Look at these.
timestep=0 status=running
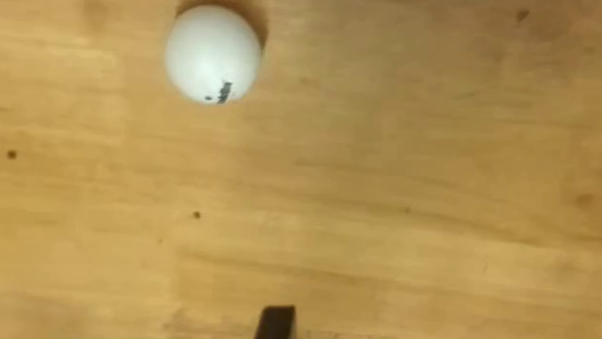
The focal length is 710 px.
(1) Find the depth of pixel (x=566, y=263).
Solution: Roughly 0.375 meters.
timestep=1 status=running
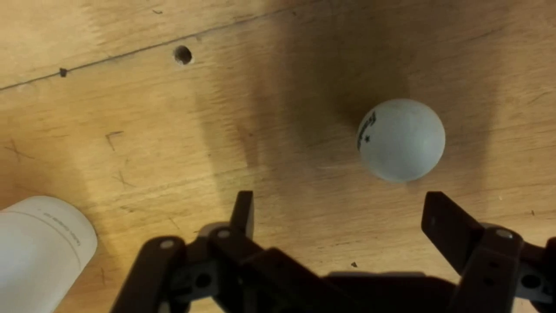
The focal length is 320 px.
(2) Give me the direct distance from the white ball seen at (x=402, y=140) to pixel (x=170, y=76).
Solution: About 0.124 meters.
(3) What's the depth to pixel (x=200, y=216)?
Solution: Approximately 0.209 meters.
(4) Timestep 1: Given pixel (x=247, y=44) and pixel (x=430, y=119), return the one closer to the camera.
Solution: The nearer one is pixel (x=430, y=119).
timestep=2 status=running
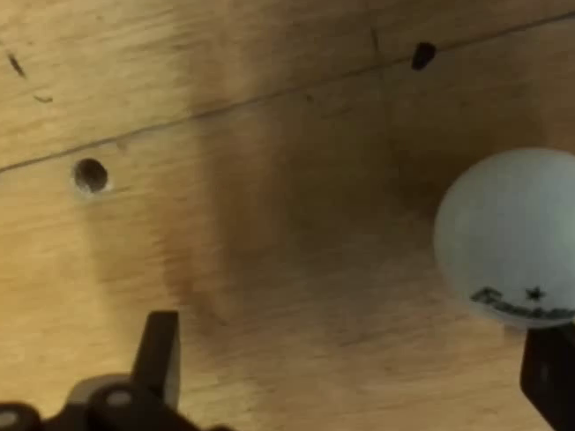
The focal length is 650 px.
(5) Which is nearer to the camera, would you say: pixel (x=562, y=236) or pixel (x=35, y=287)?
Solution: Pixel (x=562, y=236).
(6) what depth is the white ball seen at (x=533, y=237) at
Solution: Estimated at 0.135 meters.
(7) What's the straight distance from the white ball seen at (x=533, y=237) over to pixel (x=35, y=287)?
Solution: Roughly 0.134 meters.
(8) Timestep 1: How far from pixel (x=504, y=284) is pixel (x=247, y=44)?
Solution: 0.144 meters
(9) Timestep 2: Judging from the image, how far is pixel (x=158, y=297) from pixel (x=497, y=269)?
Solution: 0.093 meters or so.
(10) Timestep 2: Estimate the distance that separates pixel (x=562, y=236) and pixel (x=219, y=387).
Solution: ~0.105 meters
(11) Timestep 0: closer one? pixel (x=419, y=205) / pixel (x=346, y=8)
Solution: pixel (x=346, y=8)
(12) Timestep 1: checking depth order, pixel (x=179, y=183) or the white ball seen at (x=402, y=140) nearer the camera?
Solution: The white ball seen at (x=402, y=140) is closest.
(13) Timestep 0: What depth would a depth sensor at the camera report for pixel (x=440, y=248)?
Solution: I'd estimate 0.375 meters.
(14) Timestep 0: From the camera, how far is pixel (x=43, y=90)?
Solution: Around 0.343 meters.
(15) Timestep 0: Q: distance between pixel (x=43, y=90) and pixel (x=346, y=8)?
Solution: That's roughly 0.146 meters.
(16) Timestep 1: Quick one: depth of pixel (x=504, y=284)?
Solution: Somewhere near 0.084 meters.
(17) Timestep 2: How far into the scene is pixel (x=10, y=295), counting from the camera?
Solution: I'd estimate 0.185 meters.
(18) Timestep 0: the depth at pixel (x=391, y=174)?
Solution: 0.354 meters from the camera.
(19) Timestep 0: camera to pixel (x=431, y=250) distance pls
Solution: Depth: 0.376 meters.
